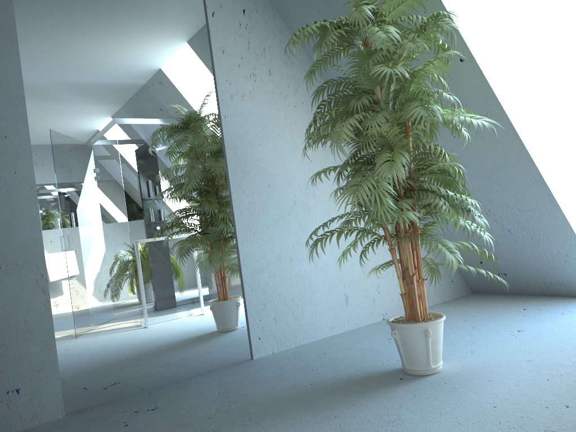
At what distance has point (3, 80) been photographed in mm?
2489

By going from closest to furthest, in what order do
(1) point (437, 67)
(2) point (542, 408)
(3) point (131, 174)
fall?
1. (2) point (542, 408)
2. (1) point (437, 67)
3. (3) point (131, 174)

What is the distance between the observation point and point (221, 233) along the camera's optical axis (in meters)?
3.10

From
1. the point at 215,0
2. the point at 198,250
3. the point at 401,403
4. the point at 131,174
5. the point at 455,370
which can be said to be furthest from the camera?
the point at 215,0

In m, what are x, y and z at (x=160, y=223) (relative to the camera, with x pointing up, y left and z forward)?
(-0.04, 0.74, 2.88)

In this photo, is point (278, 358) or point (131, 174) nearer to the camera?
point (131, 174)

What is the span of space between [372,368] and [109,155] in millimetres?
1827

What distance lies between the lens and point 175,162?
2.97 metres

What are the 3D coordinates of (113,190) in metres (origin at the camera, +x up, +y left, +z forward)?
(0.14, 0.96, 2.75)

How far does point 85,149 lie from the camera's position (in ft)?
8.83

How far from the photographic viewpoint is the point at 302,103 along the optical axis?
352cm

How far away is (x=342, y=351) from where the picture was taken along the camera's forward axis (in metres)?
3.01

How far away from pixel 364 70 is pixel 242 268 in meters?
1.43

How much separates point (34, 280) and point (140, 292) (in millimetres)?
546

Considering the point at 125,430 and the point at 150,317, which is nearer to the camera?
the point at 125,430

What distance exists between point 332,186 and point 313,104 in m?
0.60

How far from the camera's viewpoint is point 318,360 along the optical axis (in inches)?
114

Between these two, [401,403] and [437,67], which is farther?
[437,67]

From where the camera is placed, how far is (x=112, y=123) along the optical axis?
2.79m

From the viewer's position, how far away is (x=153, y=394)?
2680 millimetres

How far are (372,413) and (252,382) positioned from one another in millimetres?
822

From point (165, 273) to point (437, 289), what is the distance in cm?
232

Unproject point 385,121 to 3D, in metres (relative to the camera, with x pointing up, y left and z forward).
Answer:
(0.45, -0.47, 2.40)
